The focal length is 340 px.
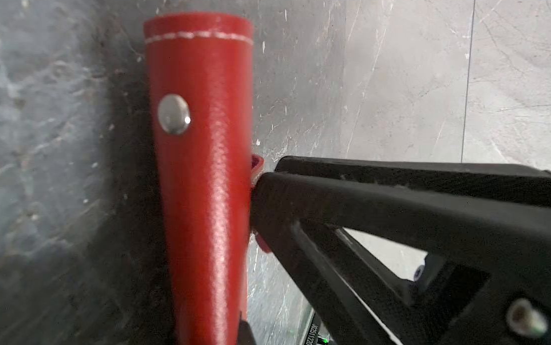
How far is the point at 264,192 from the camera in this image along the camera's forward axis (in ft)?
0.35

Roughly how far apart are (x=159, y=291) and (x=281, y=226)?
0.135 feet

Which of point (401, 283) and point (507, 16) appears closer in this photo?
point (401, 283)

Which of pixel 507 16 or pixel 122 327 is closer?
pixel 122 327

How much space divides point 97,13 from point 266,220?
0.07 meters

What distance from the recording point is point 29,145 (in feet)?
0.17

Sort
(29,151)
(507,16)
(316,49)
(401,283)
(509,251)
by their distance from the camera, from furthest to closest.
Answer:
(507,16)
(316,49)
(401,283)
(509,251)
(29,151)

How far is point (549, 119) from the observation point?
56.7 centimetres

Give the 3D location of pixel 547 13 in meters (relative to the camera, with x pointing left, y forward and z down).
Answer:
(-0.372, 0.547, -0.210)

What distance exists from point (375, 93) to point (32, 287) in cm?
61.6

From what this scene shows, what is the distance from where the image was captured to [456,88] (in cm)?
58.8

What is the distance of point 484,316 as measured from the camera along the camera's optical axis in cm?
8.9

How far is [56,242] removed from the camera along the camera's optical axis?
0.06m

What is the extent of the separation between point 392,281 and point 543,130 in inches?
22.25

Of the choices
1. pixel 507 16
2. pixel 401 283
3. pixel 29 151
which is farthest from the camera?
pixel 507 16

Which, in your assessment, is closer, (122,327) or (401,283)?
(122,327)

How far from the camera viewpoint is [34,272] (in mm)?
56

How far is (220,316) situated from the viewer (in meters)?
0.07

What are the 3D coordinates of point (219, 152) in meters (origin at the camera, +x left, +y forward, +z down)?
(0.011, 0.064, -0.004)

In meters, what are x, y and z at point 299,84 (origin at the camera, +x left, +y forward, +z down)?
(-0.016, 0.266, -0.064)

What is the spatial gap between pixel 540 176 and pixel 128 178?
0.360ft

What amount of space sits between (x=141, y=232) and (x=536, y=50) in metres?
0.64

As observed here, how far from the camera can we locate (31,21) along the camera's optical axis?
0.05m
